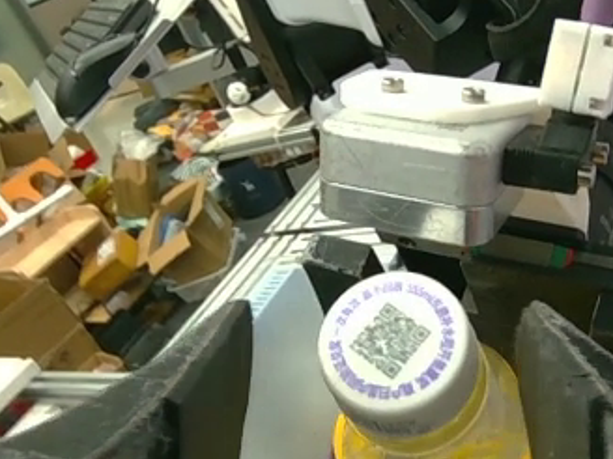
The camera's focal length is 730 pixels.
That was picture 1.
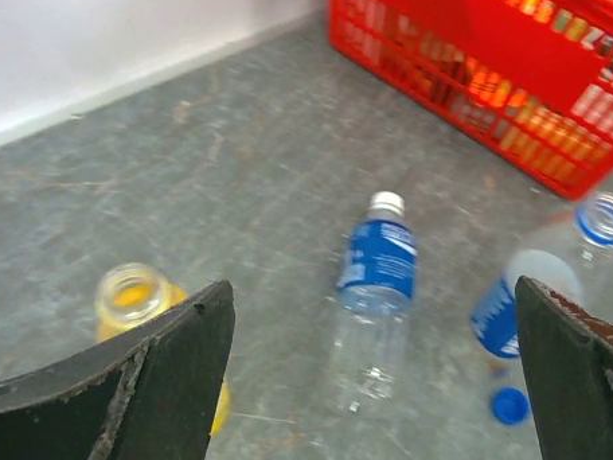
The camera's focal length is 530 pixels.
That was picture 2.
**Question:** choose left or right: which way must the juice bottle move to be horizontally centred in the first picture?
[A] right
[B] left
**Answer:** B

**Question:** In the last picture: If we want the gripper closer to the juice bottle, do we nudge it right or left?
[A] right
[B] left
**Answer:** B

